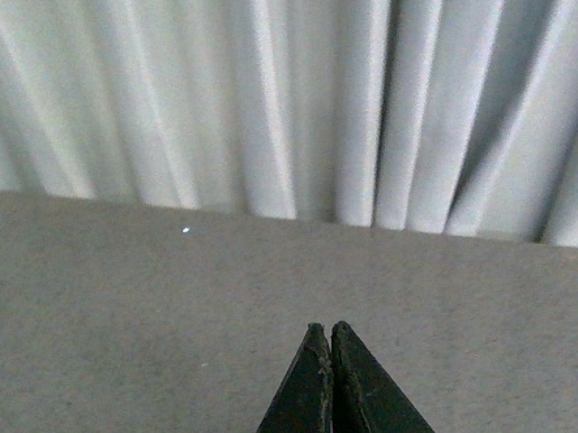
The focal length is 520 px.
point x=51, y=26 depth from viewpoint (inches):
21
nearer to lens (point x=97, y=342 / point x=450, y=240):
point x=97, y=342
additional distance point x=222, y=153 beyond point x=201, y=419 (inches):
8
viewer distance to point x=569, y=365 (inches):
16
point x=191, y=16 camera depth (inches):
20
